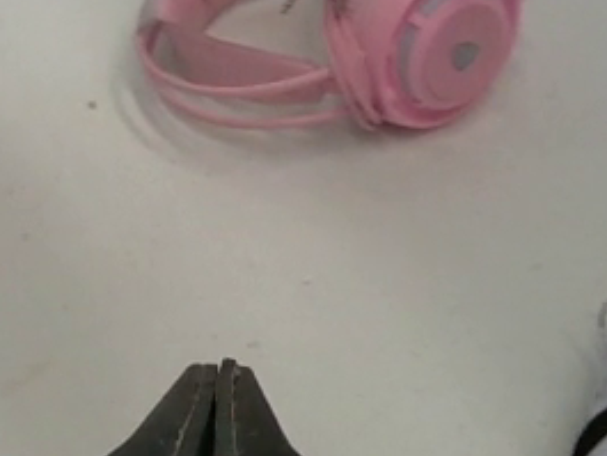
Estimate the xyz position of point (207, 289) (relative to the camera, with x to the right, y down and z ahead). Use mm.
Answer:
(-50, 32, 457)

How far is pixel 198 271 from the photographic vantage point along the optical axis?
1.522 ft

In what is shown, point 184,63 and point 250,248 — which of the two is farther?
point 184,63

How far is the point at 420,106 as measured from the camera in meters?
0.51

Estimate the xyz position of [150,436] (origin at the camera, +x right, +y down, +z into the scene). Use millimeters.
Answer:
(-19, 26, 108)

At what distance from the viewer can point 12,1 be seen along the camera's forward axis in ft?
2.00

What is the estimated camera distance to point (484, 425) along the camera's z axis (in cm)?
40.7

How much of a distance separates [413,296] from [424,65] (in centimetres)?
12.0

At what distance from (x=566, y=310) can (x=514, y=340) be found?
0.03m

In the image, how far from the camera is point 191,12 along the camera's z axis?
1.843 feet

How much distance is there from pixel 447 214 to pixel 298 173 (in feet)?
0.28

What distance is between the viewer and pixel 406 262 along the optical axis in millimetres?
466

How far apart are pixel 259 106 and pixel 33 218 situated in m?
0.14

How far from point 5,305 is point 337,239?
0.18m

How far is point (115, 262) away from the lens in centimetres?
46.8

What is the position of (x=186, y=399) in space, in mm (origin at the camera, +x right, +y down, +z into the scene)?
(-17, 25, 126)

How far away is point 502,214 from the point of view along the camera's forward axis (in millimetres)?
487

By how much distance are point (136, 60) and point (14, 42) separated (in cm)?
8.5

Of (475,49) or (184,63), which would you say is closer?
(475,49)

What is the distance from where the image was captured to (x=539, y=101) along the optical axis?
0.54 metres
